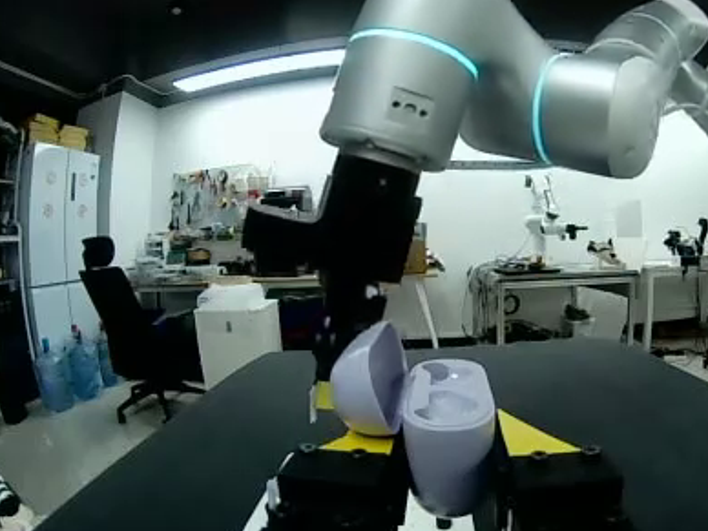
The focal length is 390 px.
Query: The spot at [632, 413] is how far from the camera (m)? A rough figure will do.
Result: roughly 0.32 metres
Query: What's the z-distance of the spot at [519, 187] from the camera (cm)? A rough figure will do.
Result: roughly 288 centimetres
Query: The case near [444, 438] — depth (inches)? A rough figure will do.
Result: roughly 3 inches
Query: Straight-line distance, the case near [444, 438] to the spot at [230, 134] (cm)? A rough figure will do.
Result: roughly 375 centimetres
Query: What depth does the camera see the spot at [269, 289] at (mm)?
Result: roughly 2817 millimetres
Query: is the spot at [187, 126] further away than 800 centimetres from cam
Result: no
